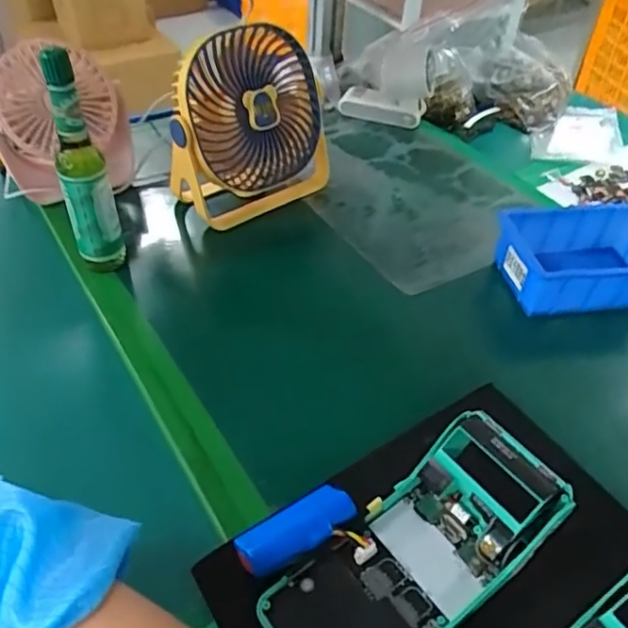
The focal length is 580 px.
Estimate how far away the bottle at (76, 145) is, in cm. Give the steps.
Edges: (51, 46), (107, 268)
Actual span ≈ 18.6 cm
Apparent span = √((107 − 51)² + (268 − 46)²) = 229 px
Depth = focal length × actual span / apparent span = 580 × 18.6 / 229 = 47.1 cm
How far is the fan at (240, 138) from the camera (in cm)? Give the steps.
Edges: (245, 23), (244, 222)
Actual span ≈ 20.1 cm
Apparent span = √((245 − 244)² + (222 − 23)²) = 199 px
Depth = focal length × actual span / apparent span = 580 × 20.1 / 199 = 58.6 cm
